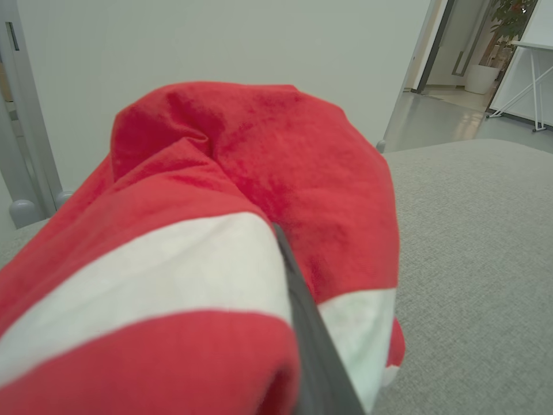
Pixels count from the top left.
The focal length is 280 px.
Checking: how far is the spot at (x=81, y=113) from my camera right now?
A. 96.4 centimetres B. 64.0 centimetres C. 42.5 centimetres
C.
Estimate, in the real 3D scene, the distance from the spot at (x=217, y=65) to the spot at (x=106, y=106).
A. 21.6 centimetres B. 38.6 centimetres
A.
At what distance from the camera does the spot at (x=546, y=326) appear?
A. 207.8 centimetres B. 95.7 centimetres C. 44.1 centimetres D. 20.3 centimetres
D.
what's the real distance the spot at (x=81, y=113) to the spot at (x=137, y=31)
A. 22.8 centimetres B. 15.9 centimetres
B.
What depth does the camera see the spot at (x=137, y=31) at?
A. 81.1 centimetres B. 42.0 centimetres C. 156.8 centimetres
B.
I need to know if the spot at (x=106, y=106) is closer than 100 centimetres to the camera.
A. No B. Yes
B.
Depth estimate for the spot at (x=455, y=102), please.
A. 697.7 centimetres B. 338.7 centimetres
B.
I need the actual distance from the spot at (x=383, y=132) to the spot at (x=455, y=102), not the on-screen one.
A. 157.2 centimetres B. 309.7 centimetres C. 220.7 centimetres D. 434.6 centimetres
B.
